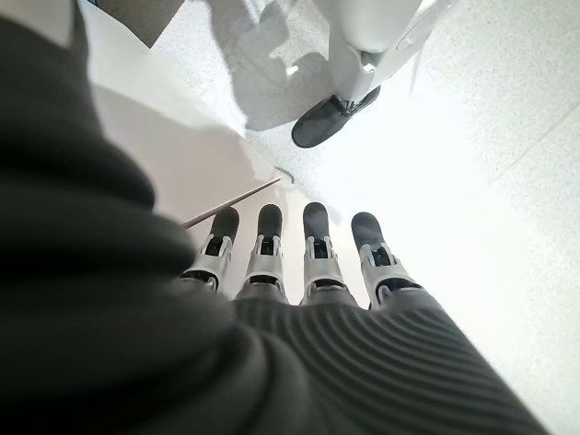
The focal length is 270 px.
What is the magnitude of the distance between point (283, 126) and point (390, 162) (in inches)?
8.61

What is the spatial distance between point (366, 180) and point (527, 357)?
477 mm

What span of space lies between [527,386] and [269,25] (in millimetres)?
886

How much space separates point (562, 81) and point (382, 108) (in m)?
0.290

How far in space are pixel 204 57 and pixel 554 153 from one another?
66.5 centimetres

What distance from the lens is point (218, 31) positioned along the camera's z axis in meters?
0.532

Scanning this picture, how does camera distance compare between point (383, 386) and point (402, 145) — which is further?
point (402, 145)

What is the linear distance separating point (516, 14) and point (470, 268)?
445 mm

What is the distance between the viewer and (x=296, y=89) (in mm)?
536

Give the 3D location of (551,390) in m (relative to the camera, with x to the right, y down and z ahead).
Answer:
(0.530, 0.352, 0.581)

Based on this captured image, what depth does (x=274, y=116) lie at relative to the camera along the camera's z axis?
21.53 inches

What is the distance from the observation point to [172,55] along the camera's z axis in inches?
21.48

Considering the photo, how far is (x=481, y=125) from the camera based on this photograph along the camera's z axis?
0.515 meters

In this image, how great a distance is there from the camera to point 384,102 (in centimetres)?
52.5

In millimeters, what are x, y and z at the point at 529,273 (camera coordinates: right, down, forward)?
(449, 106, 551)

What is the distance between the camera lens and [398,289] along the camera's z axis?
8.7 cm

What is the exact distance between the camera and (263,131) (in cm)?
55.3

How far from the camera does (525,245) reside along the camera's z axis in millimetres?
543

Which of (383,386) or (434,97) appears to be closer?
(383,386)

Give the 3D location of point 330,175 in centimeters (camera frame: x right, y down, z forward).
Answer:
(7.9, -8.5, 55.6)
